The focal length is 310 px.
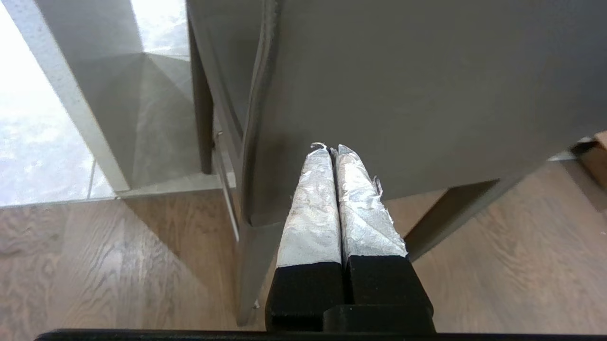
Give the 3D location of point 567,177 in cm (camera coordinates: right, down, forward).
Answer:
(105.3, 1.0, 121.3)

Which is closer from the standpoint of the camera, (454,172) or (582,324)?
(454,172)

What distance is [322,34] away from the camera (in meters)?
0.141

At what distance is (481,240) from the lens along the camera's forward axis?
3.226 ft

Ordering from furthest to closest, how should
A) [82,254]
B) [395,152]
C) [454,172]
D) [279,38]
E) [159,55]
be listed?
[159,55], [82,254], [454,172], [395,152], [279,38]

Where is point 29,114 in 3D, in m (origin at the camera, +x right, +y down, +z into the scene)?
(-0.809, -0.180, 0.903)

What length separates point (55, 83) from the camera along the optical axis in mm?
522

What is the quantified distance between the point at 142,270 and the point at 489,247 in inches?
39.53

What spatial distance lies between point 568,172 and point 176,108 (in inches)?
60.10

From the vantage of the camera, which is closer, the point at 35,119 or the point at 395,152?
the point at 395,152

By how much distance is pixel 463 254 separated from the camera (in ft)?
3.090

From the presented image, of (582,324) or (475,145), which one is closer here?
(475,145)

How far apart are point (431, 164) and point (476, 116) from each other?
0.193 feet

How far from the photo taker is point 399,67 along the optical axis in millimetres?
173

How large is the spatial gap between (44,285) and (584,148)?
1.898m

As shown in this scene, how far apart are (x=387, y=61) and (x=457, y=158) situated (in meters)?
0.164

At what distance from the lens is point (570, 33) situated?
0.190 meters

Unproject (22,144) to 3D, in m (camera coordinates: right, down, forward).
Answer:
(-0.776, -0.085, 0.846)

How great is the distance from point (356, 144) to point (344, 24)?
0.316 ft

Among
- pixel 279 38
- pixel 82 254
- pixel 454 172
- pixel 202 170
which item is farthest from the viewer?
pixel 202 170

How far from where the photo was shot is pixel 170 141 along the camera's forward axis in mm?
953

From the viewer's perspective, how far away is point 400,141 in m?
0.237

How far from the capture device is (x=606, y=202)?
1.180 meters
